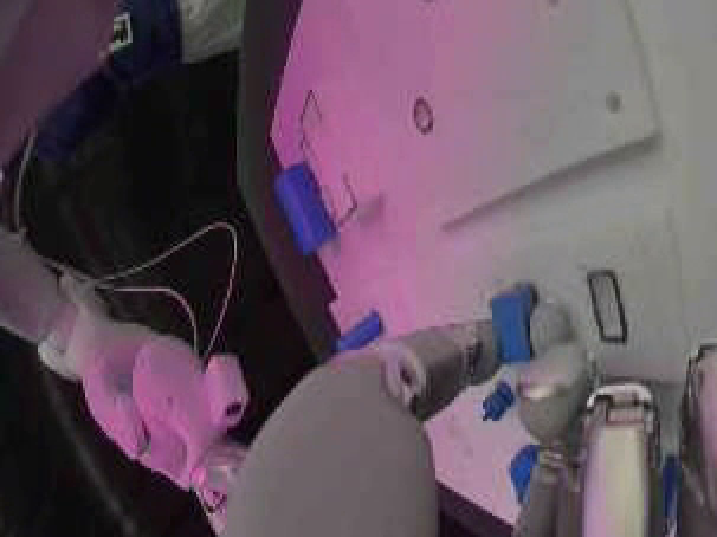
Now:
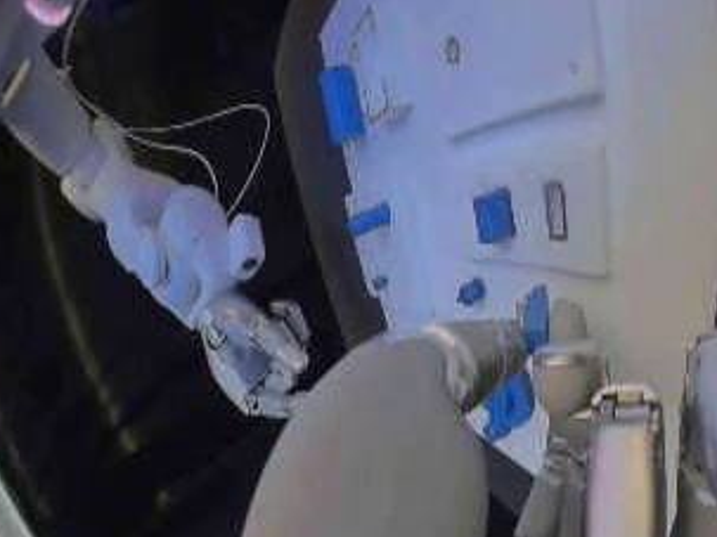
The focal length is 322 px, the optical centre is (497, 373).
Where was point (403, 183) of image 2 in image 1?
[392, 286]
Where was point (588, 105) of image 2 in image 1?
[639, 154]
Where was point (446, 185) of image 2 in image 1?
[445, 285]
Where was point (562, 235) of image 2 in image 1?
[619, 336]
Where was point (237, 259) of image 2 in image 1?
[219, 407]
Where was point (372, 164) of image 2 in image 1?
[353, 269]
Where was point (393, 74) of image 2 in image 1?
[356, 163]
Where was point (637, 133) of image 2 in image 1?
[716, 183]
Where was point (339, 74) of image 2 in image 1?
[297, 174]
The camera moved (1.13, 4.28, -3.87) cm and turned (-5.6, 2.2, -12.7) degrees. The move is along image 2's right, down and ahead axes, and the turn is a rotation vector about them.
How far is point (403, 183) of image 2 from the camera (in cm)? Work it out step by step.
Same point in image 1: (392, 286)
Lens distortion: too large to triangulate
Depth ≈ 24.9 cm
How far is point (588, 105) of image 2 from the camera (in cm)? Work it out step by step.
Same point in image 1: (639, 154)
Lens distortion: too large to triangulate
Depth ≈ 12.0 cm
